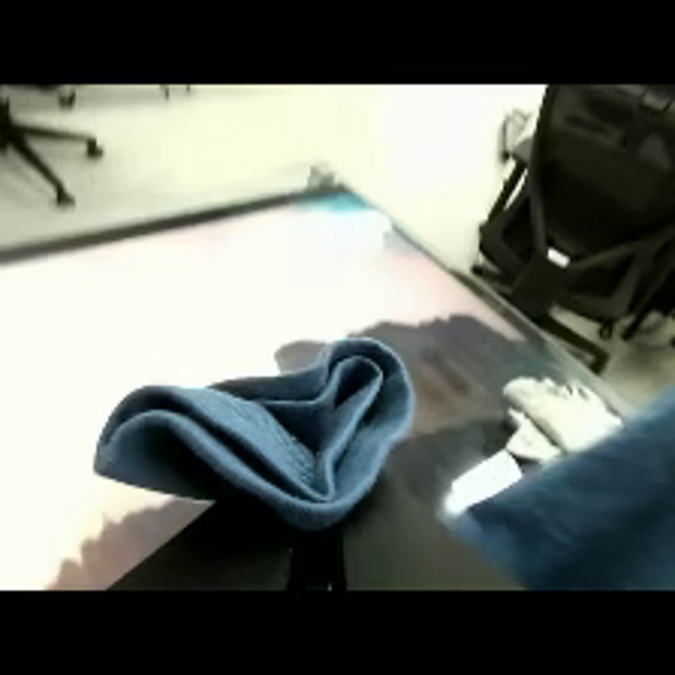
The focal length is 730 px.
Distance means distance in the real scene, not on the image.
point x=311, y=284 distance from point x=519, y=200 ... 1.10m
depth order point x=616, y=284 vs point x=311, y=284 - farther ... point x=616, y=284
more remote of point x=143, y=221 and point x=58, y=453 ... point x=143, y=221
